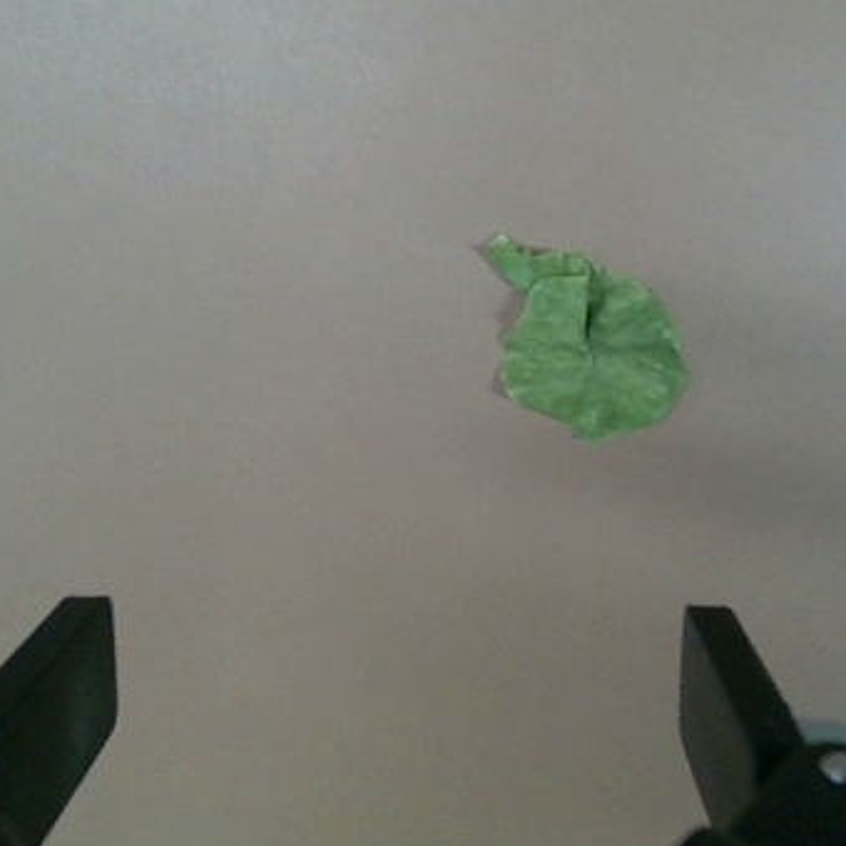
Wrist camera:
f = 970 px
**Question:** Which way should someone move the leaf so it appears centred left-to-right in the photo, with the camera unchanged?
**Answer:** left

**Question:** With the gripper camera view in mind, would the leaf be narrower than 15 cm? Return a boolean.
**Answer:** True

